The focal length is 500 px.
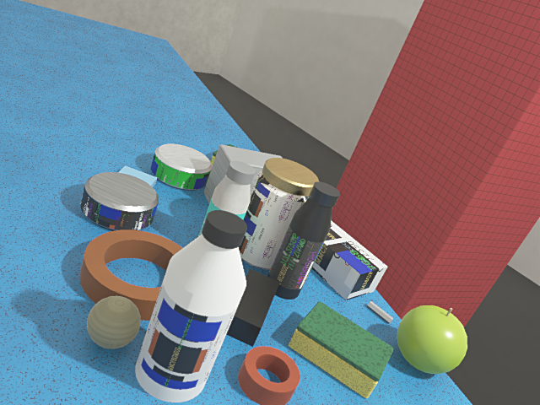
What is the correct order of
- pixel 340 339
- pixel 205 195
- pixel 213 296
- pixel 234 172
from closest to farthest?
pixel 213 296 < pixel 340 339 < pixel 234 172 < pixel 205 195

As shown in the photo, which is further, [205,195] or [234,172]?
[205,195]

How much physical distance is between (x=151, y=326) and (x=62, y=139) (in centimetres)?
43.0

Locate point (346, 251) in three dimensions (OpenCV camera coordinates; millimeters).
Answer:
(96, 61, 627)

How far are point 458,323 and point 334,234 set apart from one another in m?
0.195

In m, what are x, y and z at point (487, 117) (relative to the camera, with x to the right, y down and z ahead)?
(0.620, -0.242, 1.420)

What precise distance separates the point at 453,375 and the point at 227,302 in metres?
1.766

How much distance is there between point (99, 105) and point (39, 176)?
0.972 feet

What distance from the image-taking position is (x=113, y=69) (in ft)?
3.519

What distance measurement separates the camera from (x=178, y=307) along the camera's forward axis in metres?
0.354

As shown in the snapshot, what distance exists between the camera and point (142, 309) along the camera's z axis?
17.77 inches

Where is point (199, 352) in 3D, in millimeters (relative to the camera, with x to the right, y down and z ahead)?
(-53, 112, 372)

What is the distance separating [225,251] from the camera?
0.350m

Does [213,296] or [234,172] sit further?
[234,172]

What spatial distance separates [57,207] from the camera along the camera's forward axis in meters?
0.563

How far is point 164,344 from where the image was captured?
1.214 feet

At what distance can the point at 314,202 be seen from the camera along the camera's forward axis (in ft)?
1.718

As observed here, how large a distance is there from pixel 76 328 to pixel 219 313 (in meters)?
0.146

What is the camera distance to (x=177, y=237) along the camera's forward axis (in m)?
0.597

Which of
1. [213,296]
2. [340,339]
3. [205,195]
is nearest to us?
[213,296]

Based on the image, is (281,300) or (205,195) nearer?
(281,300)

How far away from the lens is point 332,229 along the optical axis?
0.668 m

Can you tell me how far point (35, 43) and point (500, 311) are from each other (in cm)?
232.4
